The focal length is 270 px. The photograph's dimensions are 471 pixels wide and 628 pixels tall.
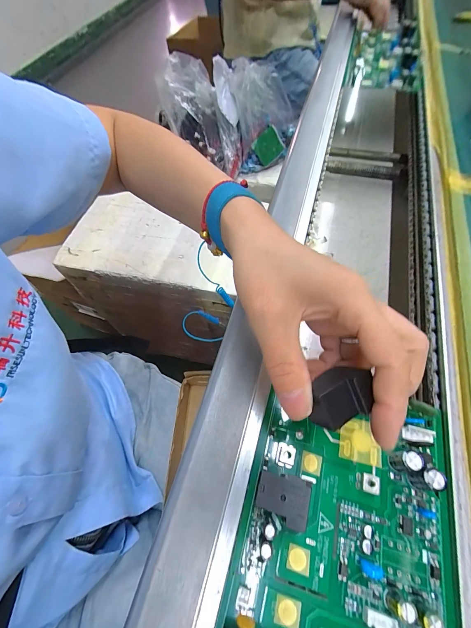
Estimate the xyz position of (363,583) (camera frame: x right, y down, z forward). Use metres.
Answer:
(0.074, 0.157, 0.159)

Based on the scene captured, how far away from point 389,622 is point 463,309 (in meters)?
0.216

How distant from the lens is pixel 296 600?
158 mm

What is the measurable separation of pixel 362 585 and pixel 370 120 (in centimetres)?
73.2

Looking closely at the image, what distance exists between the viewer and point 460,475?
0.585 ft

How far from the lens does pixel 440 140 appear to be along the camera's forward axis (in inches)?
13.71

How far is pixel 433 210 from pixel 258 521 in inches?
13.66

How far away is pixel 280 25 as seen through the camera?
0.936 m

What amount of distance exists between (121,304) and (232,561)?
2.135 feet

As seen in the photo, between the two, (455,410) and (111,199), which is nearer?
(455,410)

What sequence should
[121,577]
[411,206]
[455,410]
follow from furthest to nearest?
[411,206], [121,577], [455,410]

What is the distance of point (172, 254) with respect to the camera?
0.619m

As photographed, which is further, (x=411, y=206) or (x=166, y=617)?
(x=411, y=206)

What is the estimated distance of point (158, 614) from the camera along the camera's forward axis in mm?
149

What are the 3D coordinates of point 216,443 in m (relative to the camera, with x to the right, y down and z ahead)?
(-0.013, 0.090, 0.191)

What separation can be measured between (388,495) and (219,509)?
11.0 centimetres

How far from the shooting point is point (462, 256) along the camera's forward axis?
25.1 centimetres

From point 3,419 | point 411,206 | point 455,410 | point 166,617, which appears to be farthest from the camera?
point 411,206

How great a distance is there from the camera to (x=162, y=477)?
33.0cm

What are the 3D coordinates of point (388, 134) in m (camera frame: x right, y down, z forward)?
(0.339, -0.397, 0.609)

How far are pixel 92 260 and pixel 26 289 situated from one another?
1.598ft

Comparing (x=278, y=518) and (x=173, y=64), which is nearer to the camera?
(x=278, y=518)

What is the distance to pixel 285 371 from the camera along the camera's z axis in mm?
140
